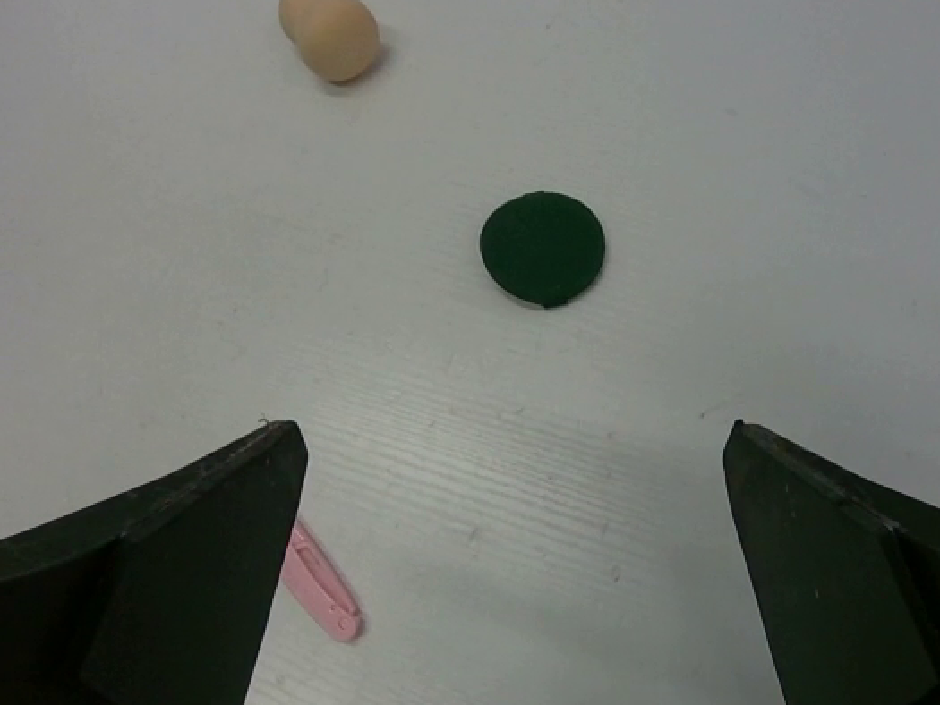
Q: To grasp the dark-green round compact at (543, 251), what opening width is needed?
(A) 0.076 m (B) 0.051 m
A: B
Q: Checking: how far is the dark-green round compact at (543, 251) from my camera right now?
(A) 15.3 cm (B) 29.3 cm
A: B
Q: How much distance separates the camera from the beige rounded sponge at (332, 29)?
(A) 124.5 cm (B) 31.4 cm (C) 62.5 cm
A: B
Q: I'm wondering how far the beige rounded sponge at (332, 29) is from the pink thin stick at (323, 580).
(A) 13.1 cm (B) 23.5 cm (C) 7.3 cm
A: B
